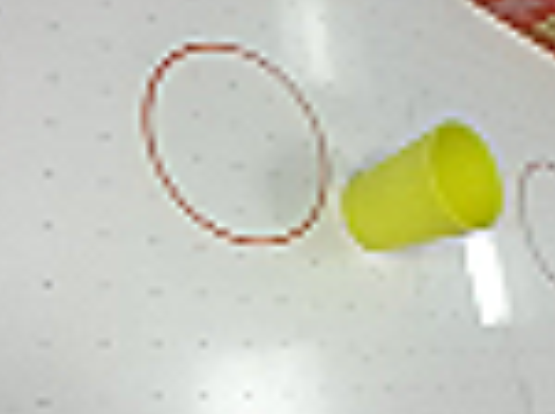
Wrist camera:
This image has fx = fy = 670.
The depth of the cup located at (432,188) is 14.8 in.
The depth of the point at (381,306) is 17.1 in.
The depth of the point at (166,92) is 15.3 in.
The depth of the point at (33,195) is 12.9 in.
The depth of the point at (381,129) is 19.2 in.
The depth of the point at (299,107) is 17.5 in.
